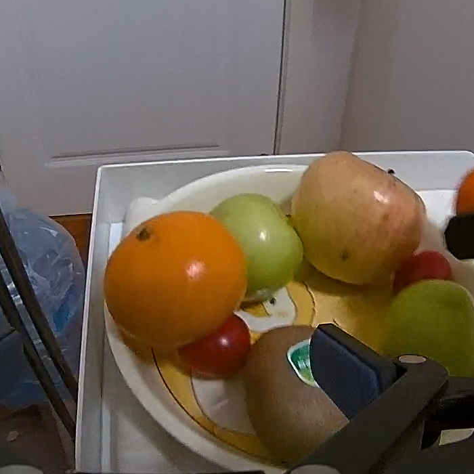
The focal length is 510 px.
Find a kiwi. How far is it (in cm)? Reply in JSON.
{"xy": [292, 399], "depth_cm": 18.3}
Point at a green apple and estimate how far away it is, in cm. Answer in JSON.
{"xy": [259, 244], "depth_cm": 23.7}
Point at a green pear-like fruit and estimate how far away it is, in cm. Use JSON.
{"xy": [435, 325], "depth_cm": 19.3}
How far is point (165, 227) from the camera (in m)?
0.204
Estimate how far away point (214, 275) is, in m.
0.196
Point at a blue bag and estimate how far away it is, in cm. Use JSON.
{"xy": [45, 256], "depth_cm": 84.0}
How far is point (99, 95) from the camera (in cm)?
122.6
